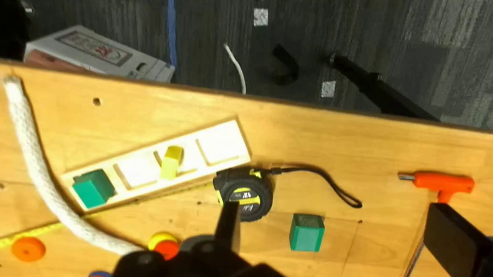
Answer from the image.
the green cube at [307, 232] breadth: 4.1 cm
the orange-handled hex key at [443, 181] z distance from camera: 41.9 cm
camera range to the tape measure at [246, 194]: 39.6 cm
